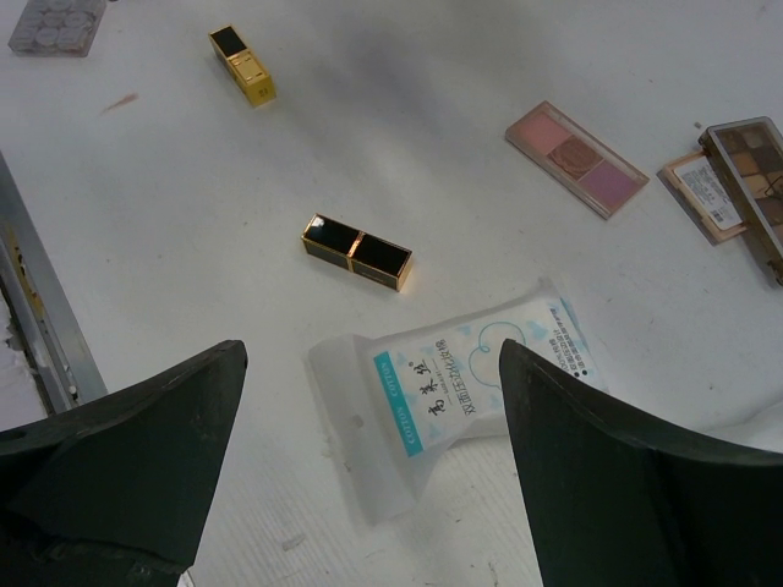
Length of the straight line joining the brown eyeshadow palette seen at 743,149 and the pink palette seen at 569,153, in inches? about 4.9 inches
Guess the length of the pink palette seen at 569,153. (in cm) about 10.5 centimetres
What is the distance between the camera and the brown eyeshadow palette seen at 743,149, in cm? about 35.0 centimetres
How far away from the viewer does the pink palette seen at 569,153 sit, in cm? about 36.7 centimetres
